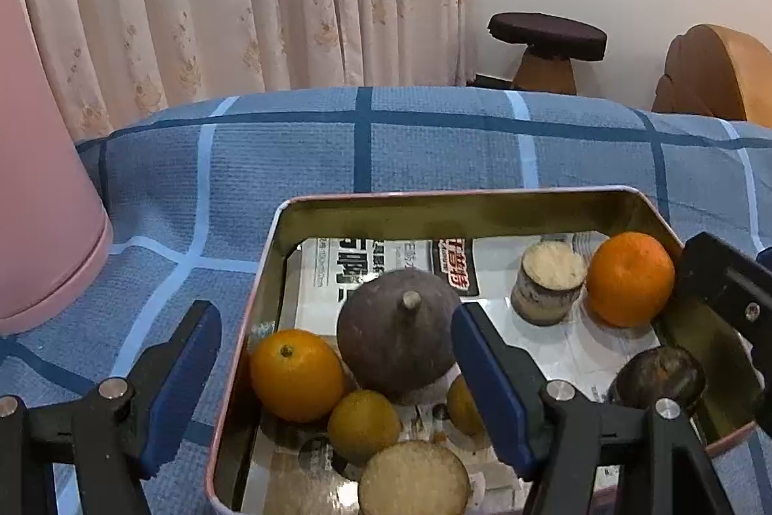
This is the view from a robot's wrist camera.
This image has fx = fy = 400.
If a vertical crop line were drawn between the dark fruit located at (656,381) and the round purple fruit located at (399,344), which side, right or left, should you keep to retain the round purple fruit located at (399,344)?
Left
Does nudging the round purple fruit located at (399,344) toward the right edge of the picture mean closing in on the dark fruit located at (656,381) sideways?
Yes
